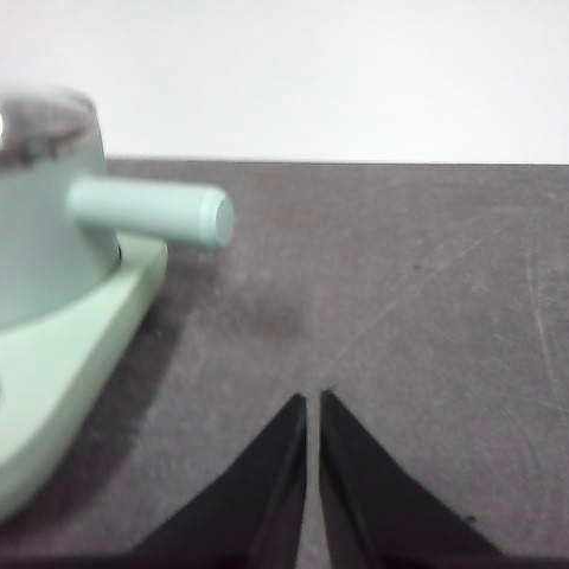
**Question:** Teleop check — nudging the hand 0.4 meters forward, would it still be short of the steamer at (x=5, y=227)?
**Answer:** No

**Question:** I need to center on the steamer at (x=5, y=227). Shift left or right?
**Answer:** The answer is left.

